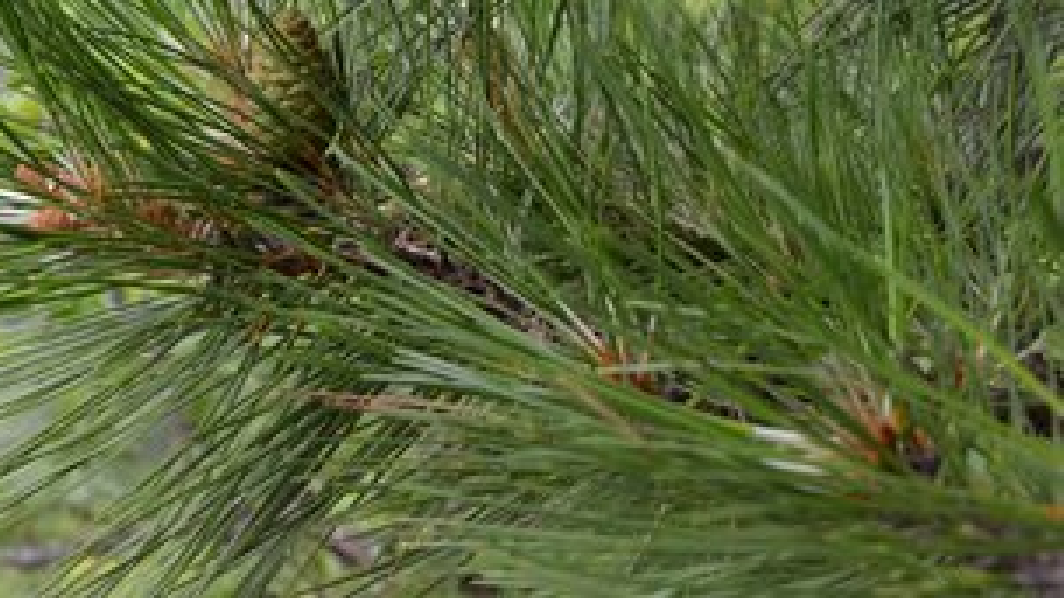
- I'm trying to figure out if the spot at pixel <509, 400> or the spot at pixel <292, 442> is closer to the camera. Which? Format: JSON
- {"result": "spot at pixel <509, 400>"}
- I want to know how far the small pine cone located at <292, 92> is from the camera. Report lengths in metres. No need to be exact. Format: JSON
- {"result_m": 1.3}
- Could you estimate how far the spot at pixel <145, 347> is from the camera in metres? No need to be exact. Format: JSON
- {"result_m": 1.3}
- In this photo, does the spot at pixel <383, 92> lie less than 0.7 m from the point the shot was taken from? Format: JSON
- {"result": false}
